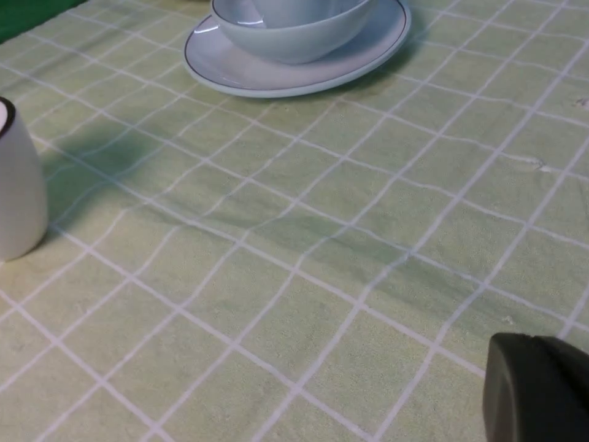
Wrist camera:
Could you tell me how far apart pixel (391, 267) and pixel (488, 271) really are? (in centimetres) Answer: 4.7
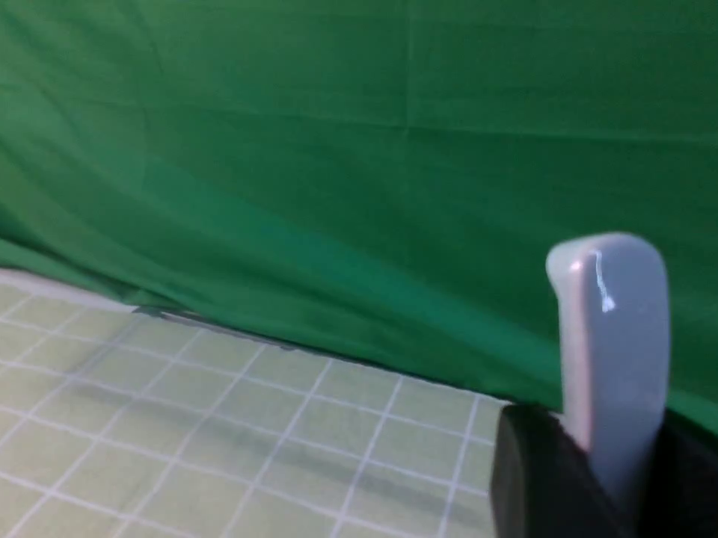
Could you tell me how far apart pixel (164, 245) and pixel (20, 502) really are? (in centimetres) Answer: 20.0
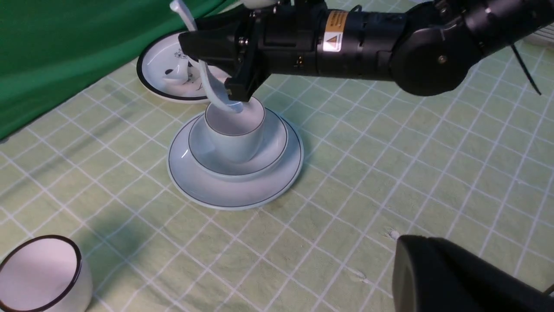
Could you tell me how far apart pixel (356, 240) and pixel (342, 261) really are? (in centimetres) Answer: 3.3
